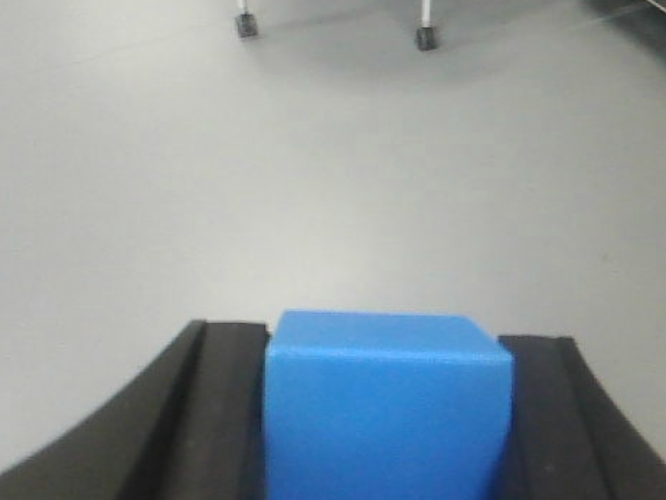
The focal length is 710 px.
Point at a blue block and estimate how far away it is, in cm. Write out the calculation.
Pixel: (387, 407)
Edges: (266, 452), (501, 456)
Apparent span = √((501 - 266)² + (456 - 452)²) = 235 px
True span ≈ 3.1 cm
Distance = focal length · true span / apparent span = 710 · 3.1 / 235 = 9.4 cm
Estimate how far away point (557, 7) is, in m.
1.713
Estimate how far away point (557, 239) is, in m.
1.243
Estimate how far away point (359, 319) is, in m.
0.113
